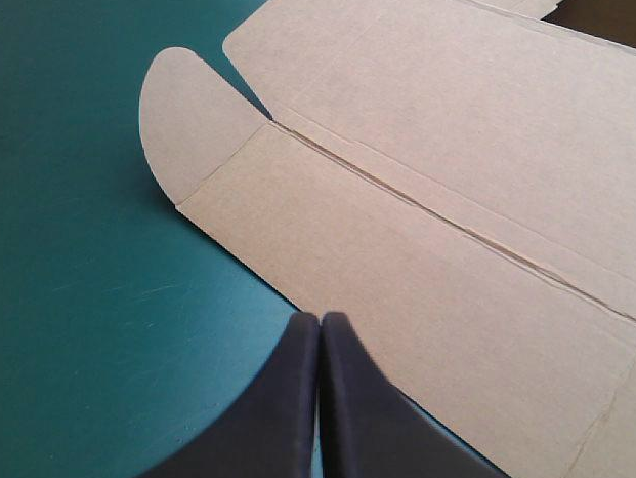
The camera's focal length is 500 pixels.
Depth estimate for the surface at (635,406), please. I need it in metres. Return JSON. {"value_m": 0.258}
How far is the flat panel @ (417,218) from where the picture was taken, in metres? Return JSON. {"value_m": 0.333}
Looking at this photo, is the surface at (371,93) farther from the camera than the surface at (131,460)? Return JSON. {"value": true}
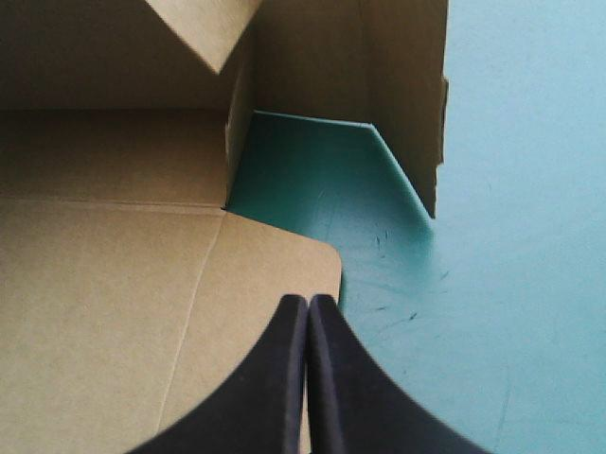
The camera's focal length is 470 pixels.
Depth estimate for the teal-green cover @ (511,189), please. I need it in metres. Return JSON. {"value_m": 0.316}
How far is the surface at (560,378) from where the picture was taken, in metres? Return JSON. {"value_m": 0.253}
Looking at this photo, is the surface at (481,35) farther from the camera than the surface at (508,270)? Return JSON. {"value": true}
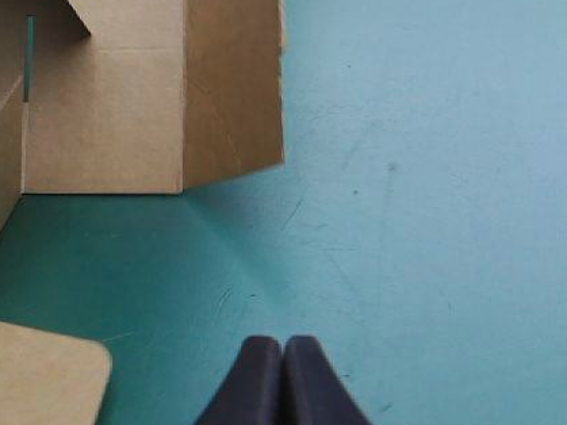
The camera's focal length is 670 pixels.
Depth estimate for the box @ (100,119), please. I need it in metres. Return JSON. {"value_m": 0.438}
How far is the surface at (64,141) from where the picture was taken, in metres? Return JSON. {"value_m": 0.435}
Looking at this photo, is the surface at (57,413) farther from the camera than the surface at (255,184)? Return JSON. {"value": false}
